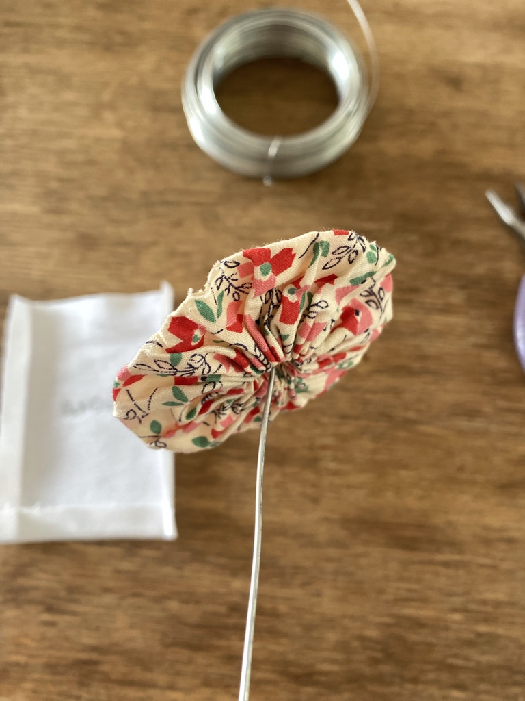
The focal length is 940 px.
A straight line from the gathered floral fabric at (256,338) to the spool of silver wire at (267,45) would be 15 cm long.
The span of the spool of silver wire from edge to edge is 7 cm.
Between the gathered floral fabric at (256,338) and the spool of silver wire, the one that lies farther from the camera is the spool of silver wire.
